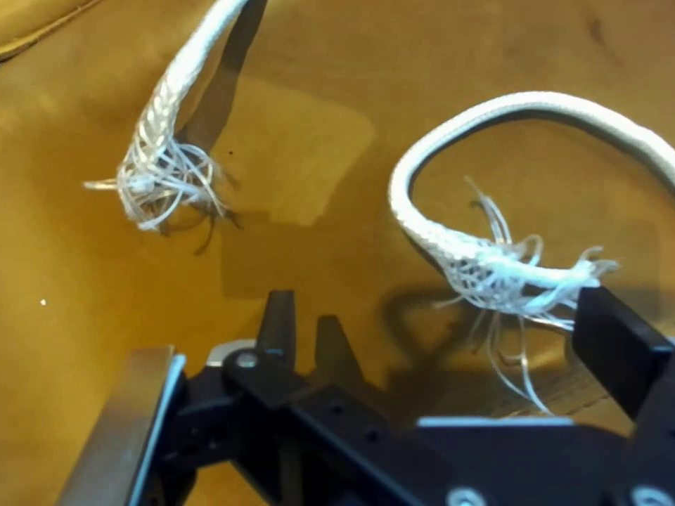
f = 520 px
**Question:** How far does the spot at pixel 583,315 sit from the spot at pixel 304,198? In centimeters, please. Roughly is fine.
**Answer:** around 10 centimeters

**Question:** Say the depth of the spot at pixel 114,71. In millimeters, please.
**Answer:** around 206 millimeters

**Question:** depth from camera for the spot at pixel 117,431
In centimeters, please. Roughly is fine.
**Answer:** around 9 centimeters

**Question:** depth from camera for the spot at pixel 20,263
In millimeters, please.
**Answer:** around 205 millimeters

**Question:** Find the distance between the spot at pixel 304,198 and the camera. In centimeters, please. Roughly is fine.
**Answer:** around 19 centimeters

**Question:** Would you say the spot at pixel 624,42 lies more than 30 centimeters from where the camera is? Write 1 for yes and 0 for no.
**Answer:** 0

